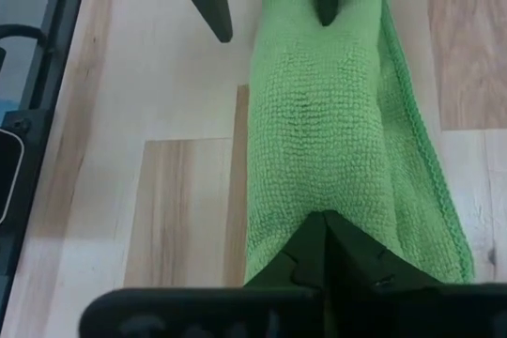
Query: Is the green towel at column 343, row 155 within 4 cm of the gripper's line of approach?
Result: yes
